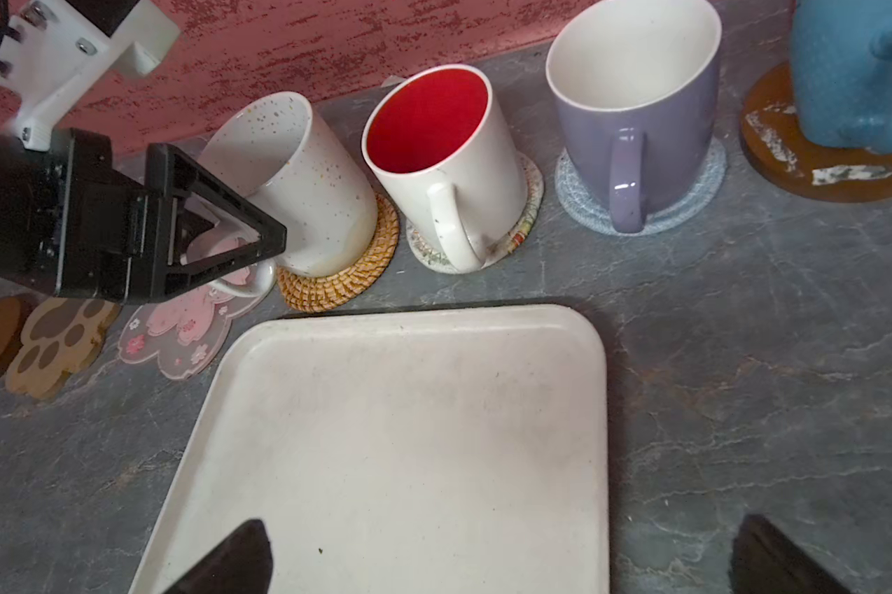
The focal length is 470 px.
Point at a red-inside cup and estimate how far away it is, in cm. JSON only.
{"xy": [430, 115], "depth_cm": 30.9}
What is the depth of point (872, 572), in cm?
18.6
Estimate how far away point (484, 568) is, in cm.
22.8
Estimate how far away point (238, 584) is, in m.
0.084
